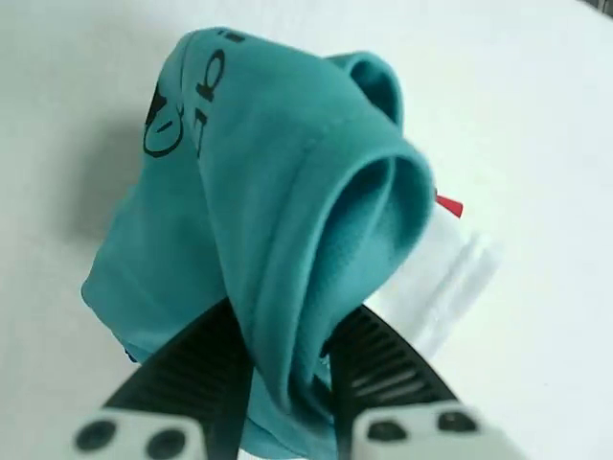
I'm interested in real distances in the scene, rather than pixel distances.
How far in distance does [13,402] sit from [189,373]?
209 mm

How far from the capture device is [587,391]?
0.35 metres

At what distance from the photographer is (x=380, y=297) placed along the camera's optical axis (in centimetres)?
21.9

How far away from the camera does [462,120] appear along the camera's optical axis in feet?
1.02

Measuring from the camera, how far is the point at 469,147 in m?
0.31

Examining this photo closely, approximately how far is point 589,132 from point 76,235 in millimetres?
372

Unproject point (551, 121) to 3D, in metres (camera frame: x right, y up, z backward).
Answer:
(0.179, 0.083, -0.331)

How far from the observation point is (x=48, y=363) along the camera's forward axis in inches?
9.46

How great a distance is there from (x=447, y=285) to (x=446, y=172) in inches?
4.60

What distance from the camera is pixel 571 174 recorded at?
0.34 meters

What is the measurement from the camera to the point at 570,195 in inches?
13.30

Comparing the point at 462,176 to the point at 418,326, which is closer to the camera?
the point at 418,326

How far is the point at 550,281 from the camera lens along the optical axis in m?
0.34

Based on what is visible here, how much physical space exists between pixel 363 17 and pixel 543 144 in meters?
0.17

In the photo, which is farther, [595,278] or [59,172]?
[595,278]

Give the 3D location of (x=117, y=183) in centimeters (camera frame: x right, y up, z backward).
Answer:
(-11.4, 2.7, -24.9)

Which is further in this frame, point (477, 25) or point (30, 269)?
point (477, 25)

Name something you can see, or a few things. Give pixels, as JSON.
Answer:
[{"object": "teal shirt", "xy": [279, 172]}]
